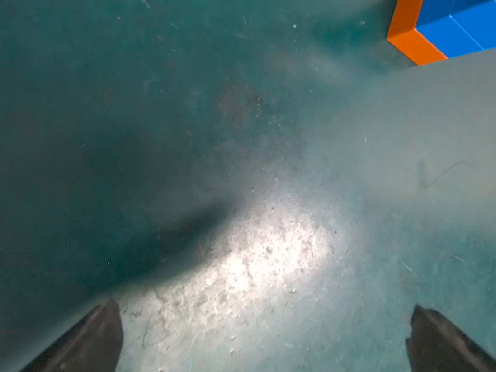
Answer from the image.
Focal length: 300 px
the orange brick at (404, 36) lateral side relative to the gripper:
right
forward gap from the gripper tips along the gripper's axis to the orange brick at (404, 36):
11.1 cm
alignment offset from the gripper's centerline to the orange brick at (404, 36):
7.4 cm right and 6.8 cm up
